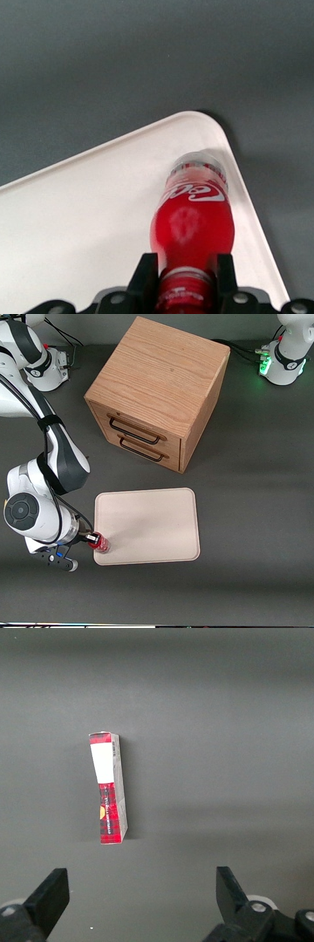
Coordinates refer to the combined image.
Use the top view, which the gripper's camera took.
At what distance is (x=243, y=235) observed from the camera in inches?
12.60

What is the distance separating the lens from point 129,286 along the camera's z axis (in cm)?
12.4

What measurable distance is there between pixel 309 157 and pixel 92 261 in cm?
24.1

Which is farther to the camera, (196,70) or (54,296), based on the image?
(54,296)

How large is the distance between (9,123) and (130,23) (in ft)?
0.509

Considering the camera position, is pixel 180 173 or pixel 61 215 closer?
pixel 180 173

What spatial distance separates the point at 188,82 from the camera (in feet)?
1.022

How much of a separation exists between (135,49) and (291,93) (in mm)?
149

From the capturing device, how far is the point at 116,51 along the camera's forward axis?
0.321 metres

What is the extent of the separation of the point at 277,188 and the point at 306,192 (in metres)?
0.028

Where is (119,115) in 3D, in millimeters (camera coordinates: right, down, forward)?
(-35, -40, 330)

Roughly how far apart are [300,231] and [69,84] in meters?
0.264

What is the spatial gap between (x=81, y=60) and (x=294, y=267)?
28.8 centimetres

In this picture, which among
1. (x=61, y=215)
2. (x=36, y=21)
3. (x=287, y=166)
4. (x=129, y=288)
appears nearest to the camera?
(x=129, y=288)

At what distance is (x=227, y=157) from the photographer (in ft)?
1.022

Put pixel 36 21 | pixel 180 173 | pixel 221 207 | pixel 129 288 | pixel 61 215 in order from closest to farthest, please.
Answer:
1. pixel 129 288
2. pixel 221 207
3. pixel 180 173
4. pixel 36 21
5. pixel 61 215

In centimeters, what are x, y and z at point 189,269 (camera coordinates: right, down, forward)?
(1.4, 4.9, 14.6)

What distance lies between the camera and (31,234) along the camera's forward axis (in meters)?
0.368

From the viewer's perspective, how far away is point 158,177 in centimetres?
33.0

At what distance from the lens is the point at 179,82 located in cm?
31.3

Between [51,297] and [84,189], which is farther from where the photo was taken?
[51,297]

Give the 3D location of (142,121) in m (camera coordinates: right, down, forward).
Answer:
(-0.013, -0.034, 0.326)

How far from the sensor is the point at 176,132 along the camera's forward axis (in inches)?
12.57
